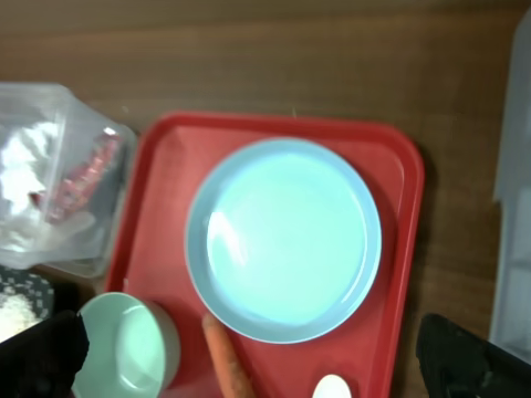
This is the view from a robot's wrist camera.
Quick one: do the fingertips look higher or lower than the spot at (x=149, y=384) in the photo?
higher

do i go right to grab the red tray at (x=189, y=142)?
no

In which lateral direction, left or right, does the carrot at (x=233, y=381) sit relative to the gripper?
left

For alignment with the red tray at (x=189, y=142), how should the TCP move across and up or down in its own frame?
6.9 cm left, 3.9 cm down

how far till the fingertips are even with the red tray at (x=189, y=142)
32.3 cm

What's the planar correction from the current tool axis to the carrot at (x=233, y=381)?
1.4 cm left, 20.8 cm down

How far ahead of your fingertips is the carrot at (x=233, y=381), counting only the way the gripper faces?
14.8 cm

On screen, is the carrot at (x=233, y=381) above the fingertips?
no

